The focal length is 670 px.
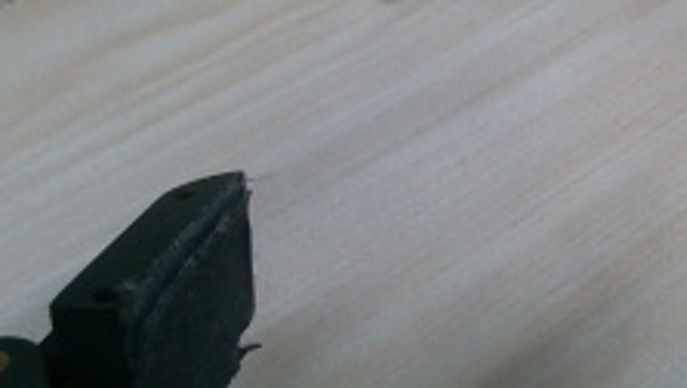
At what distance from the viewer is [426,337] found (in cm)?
12.7

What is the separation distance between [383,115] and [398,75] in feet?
0.038

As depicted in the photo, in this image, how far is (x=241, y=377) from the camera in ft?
0.406

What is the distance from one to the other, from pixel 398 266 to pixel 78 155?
6.8 cm

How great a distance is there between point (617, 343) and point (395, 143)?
0.062m

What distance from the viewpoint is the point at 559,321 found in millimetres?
129

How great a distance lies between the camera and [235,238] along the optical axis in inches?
3.51

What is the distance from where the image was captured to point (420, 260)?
134 millimetres

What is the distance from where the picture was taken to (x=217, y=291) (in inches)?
3.32

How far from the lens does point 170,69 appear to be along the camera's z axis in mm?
152

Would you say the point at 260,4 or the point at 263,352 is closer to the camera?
the point at 263,352

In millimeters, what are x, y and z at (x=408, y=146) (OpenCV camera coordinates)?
(14, -10, 145)

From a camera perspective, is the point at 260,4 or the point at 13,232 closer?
the point at 13,232

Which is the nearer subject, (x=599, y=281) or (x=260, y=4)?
(x=599, y=281)

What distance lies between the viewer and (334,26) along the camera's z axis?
0.158m

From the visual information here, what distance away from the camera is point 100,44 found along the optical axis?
0.154 meters

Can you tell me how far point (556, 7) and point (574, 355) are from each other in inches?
3.47

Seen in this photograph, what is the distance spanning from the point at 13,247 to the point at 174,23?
0.193 ft

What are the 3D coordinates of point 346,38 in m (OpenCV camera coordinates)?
(0.001, -0.036, 0.157)

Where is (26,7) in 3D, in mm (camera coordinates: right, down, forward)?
(-70, -42, 157)

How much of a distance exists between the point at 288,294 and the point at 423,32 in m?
0.071
